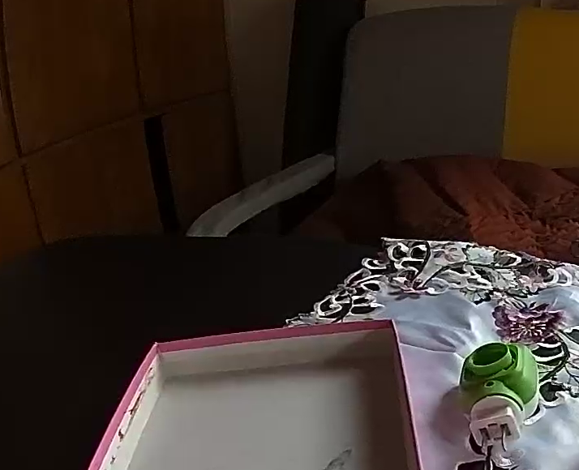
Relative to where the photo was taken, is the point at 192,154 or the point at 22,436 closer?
the point at 22,436

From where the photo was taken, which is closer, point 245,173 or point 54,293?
point 54,293

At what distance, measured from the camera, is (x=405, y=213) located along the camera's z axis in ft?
2.58

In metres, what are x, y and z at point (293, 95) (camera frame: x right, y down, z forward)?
(-0.004, -0.371, 1.290)

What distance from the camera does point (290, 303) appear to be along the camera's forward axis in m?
0.47

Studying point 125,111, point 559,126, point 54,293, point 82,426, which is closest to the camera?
point 82,426

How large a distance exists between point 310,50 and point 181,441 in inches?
44.11

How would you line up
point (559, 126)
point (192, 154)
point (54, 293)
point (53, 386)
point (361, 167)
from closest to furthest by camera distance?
point (53, 386) < point (54, 293) < point (559, 126) < point (361, 167) < point (192, 154)

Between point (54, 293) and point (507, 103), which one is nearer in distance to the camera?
point (54, 293)

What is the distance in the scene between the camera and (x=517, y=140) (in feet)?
3.02

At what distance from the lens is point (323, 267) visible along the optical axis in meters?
0.54

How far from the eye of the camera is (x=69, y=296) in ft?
1.99

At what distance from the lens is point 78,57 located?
1.08 metres

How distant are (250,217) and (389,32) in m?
0.54

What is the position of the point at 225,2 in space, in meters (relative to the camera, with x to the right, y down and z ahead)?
(-0.247, -0.774, 1.511)

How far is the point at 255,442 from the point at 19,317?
449mm

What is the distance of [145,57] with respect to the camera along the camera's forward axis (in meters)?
1.27

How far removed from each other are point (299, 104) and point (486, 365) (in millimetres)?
1070

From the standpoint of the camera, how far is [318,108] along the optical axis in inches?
49.22

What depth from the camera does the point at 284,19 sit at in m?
1.45

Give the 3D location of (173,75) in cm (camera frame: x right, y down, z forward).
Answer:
(-34.6, -47.2, 137.7)

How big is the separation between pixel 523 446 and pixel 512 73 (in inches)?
34.37

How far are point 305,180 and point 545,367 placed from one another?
796mm
